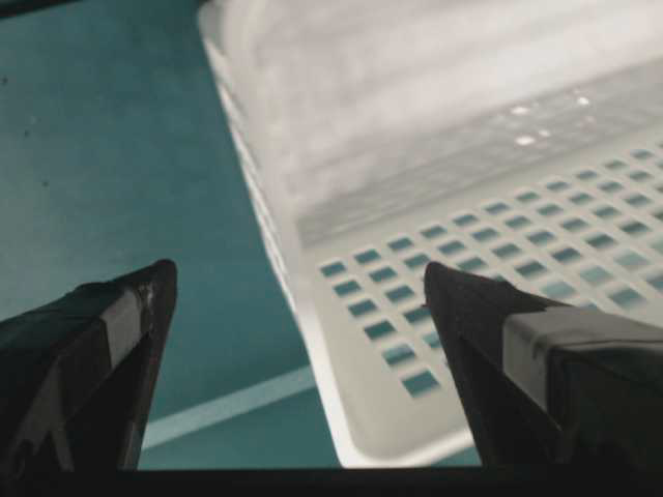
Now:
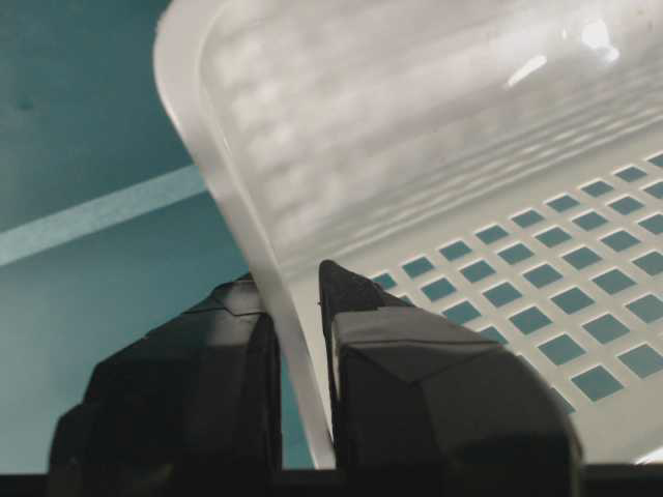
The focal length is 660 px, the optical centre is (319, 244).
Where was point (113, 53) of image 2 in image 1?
[254, 288]
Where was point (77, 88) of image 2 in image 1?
[223, 314]
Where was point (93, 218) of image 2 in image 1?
[219, 409]
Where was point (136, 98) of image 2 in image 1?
[266, 320]
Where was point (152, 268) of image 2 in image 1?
[258, 448]
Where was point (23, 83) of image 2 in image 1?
[185, 310]
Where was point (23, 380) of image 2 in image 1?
out of view
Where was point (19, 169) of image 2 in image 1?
[170, 372]
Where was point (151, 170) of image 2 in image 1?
[269, 373]
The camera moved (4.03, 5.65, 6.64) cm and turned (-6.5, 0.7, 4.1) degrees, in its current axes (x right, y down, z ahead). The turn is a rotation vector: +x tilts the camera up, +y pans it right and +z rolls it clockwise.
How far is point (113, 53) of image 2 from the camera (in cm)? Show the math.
In image 1: (254, 288)
Lens distortion: small
Corrected for the turn = (254, 288) rotated by (6.5, -0.7, -4.1) degrees = (247, 218)
Disparity in y = 218 - 53 = 165 px
Pixels from centre = 218 - 244 = -26 px
Depth = (focal length * move down - pixels from centre * move ahead) / disparity = (660 * 5.65 - (-26) * 6.64) / 165 = (3729 - (-172.64)) / 165 = 3901.64 / 165 = 23.6 cm
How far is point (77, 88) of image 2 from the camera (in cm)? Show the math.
In image 1: (223, 314)
Lens distortion: small
Corrected for the turn = (223, 314) rotated by (6.5, -0.7, -4.1) degrees = (218, 246)
Disparity in y = 246 - 88 = 158 px
Pixels from centre = 246 - 244 = 2 px
Depth = (focal length * move down - pixels from centre * move ahead) / disparity = (660 * 5.65 - 2 * 6.64) / 158 = (3729 - 13.28) / 158 = 3715.72 / 158 = 23.5 cm
